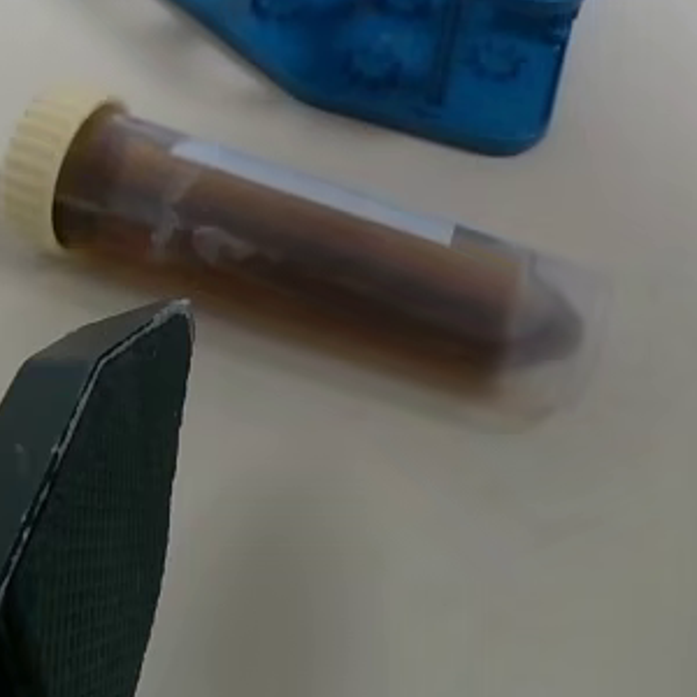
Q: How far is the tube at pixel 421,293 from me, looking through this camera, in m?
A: 0.17 m
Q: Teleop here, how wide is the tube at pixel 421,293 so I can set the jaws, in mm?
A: 30 mm
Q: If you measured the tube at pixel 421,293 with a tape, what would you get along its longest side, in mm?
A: 124 mm
